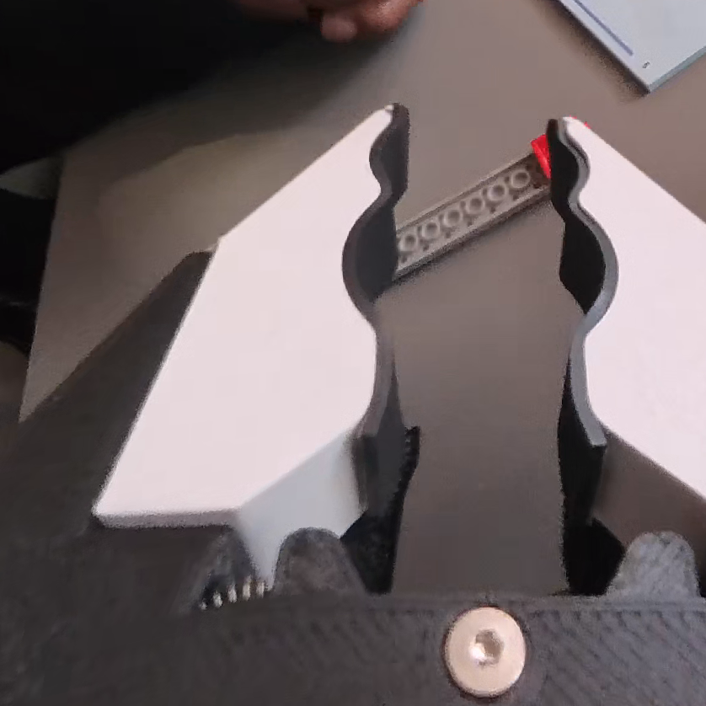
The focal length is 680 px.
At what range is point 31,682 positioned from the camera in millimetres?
65

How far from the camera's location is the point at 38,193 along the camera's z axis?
0.383 metres

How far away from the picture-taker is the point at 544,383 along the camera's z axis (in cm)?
17.6

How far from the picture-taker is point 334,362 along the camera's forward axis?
0.083m

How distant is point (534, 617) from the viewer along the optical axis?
5.7 cm

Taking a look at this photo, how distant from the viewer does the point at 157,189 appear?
0.303 m

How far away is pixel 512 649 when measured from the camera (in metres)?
0.058

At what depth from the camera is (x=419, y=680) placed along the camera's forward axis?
56 millimetres
